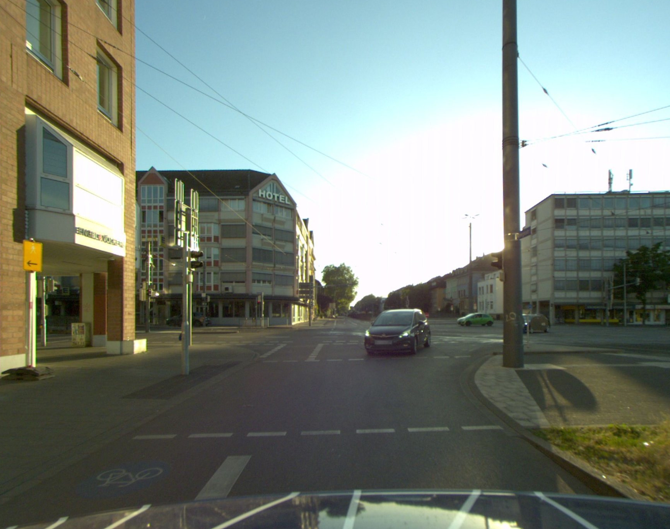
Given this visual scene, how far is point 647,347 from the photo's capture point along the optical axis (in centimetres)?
1409

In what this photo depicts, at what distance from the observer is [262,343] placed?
61.1 feet

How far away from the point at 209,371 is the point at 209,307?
36710mm

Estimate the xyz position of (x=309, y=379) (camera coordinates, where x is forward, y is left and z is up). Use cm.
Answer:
(864, 63, -292)

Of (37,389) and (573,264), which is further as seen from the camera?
(573,264)

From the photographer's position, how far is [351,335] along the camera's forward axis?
74.5 feet

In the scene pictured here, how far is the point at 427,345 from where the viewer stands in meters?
14.4

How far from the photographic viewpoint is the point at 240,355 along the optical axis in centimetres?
1321

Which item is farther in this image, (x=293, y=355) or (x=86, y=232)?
(x=293, y=355)

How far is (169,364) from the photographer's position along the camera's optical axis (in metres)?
11.0

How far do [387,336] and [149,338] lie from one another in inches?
646

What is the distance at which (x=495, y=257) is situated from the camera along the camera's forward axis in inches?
370

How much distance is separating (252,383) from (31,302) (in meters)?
5.83

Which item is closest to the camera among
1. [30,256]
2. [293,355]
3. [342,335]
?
[30,256]

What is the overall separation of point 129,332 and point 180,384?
18.9 feet

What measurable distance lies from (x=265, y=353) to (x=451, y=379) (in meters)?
8.80

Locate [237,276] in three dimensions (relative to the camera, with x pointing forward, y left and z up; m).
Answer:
(44.70, 11.90, -1.72)

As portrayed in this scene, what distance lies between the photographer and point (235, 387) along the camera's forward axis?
789 centimetres

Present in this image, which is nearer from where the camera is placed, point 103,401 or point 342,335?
point 103,401

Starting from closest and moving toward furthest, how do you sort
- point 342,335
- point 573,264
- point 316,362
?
1. point 316,362
2. point 342,335
3. point 573,264

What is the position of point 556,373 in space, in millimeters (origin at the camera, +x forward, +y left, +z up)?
(8234, -5594, -2752)

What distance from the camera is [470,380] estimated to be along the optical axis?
780cm

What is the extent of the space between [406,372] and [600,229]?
188 feet
